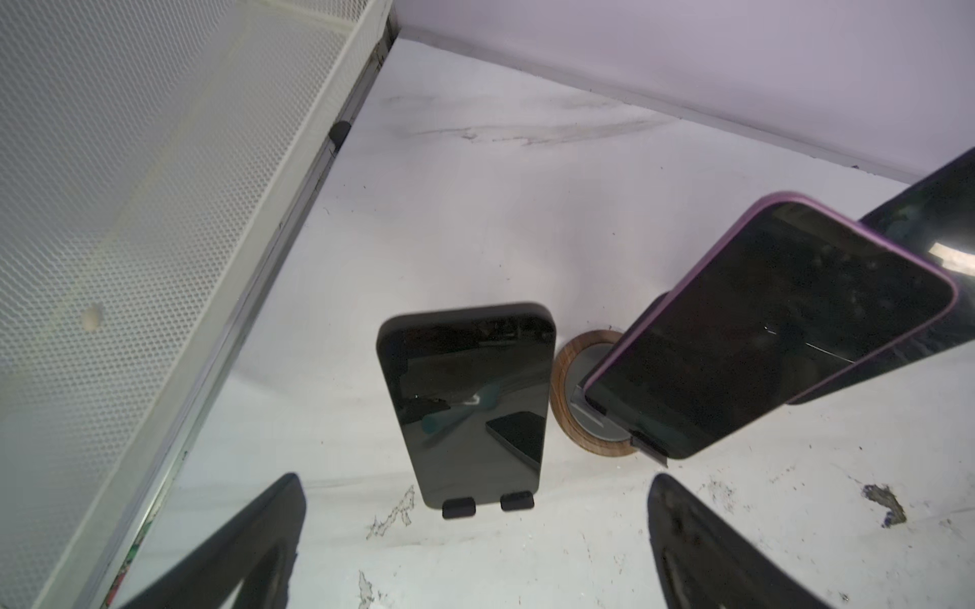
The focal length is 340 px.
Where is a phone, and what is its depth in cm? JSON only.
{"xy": [804, 293], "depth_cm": 13.6}
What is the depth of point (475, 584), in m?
0.254
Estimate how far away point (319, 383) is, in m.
0.294
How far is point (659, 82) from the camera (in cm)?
36.3
